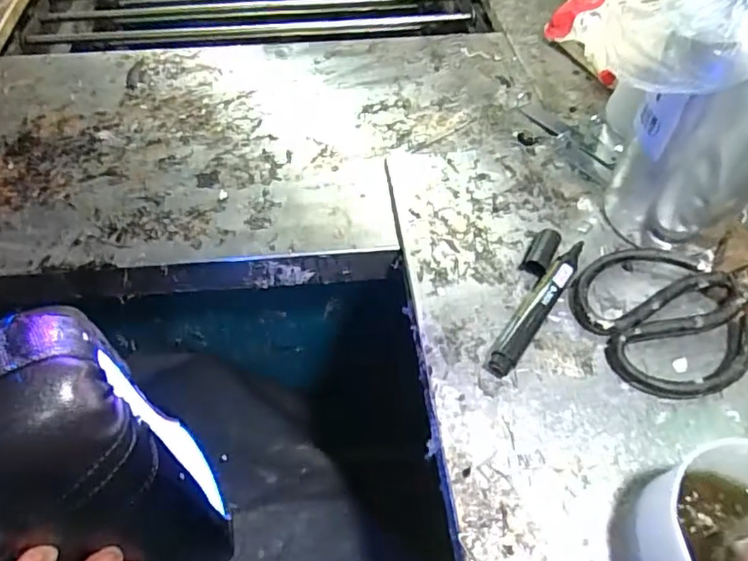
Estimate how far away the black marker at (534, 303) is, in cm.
38.6
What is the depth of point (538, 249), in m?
0.405
